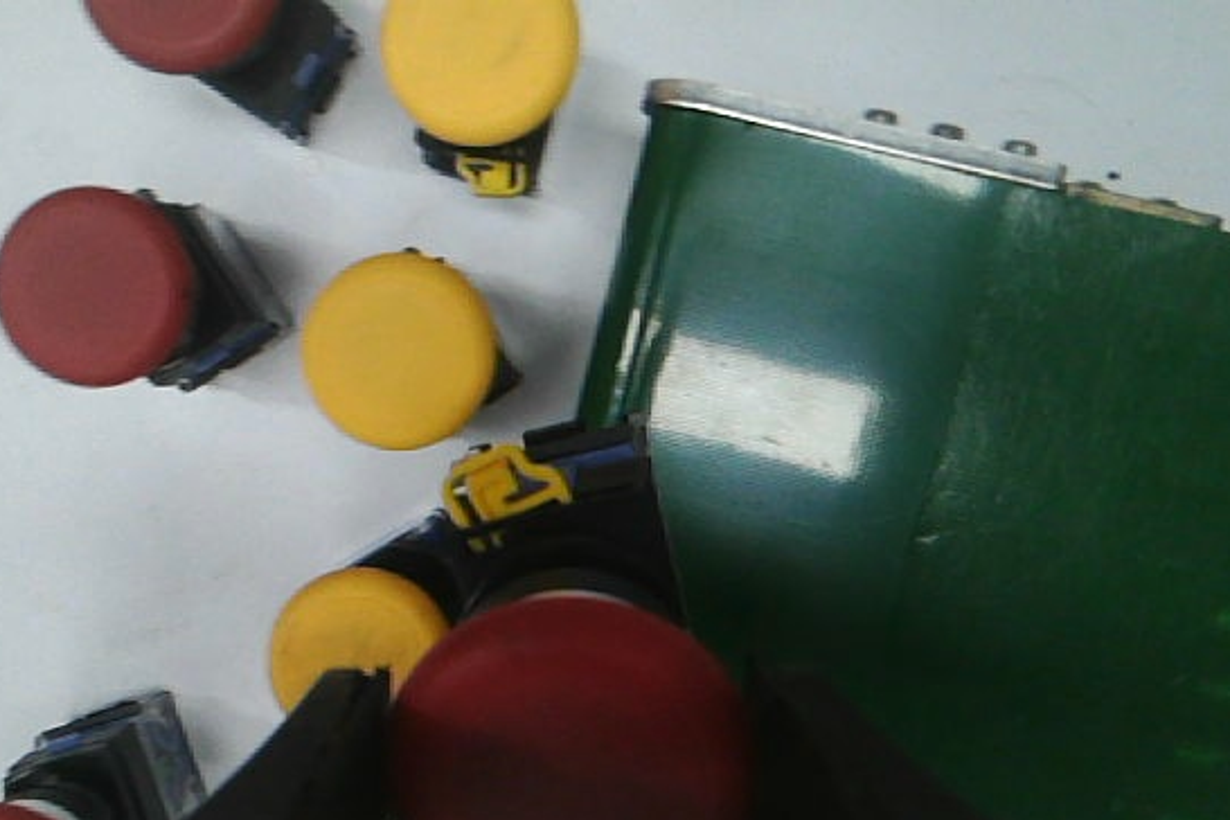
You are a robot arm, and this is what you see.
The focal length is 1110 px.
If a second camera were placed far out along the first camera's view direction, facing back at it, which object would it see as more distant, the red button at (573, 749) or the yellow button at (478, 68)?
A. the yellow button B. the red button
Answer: B
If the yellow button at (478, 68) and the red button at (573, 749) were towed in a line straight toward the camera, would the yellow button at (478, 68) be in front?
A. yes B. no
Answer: B
